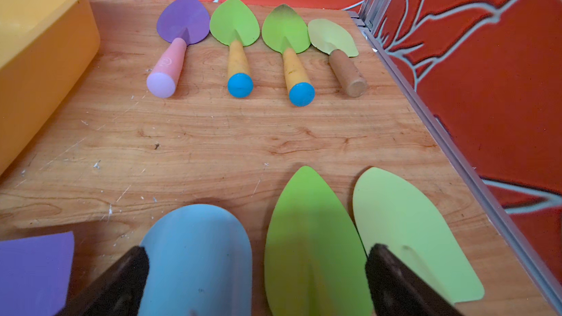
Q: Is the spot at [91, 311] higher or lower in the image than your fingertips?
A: In the image, the spot at [91, 311] appears lower than the fingertips.
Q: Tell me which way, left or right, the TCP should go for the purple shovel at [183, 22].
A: Left, judging by the image.
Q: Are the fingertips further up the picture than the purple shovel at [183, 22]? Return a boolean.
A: False.
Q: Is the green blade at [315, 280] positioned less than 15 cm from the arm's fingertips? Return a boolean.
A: True
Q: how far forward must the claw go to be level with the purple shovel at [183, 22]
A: 29.4 cm ahead.
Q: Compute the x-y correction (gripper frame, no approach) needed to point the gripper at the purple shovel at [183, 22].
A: It's 10.9 cm left and 6.7 cm up in the gripper's frame.
